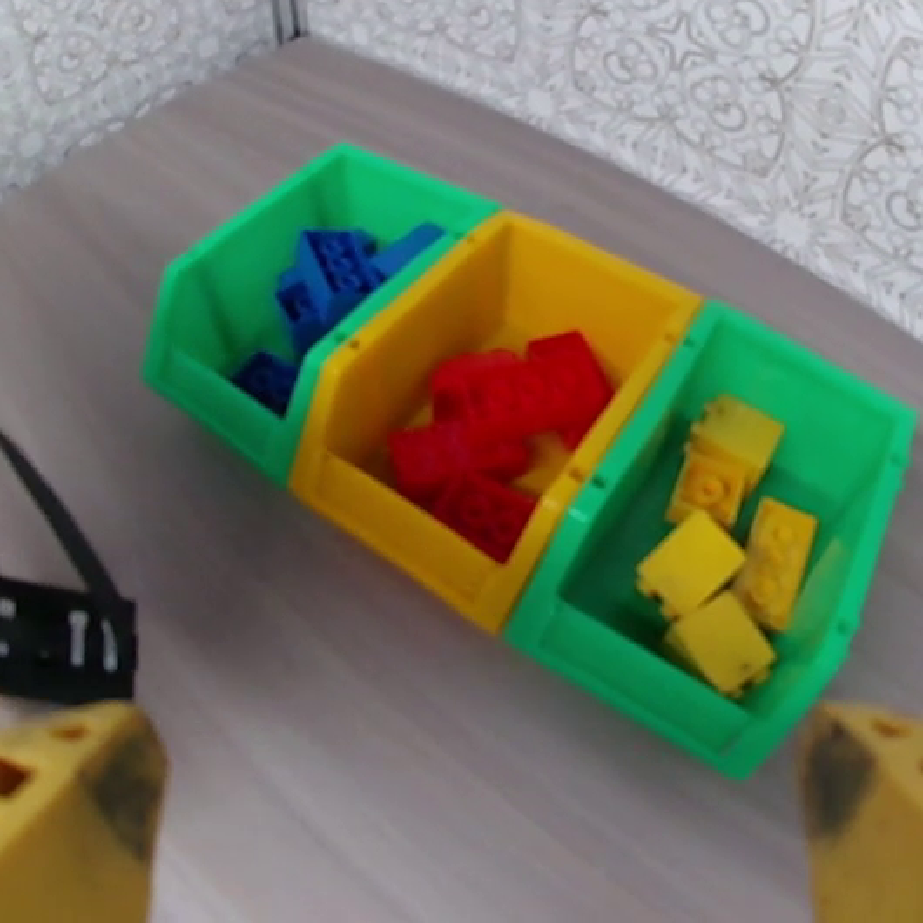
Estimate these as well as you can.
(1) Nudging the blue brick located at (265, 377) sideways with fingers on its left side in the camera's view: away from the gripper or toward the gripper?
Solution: toward the gripper
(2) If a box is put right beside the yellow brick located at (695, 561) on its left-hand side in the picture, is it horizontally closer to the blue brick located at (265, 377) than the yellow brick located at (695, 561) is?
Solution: yes
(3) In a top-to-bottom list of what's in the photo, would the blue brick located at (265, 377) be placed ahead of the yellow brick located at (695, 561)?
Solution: yes
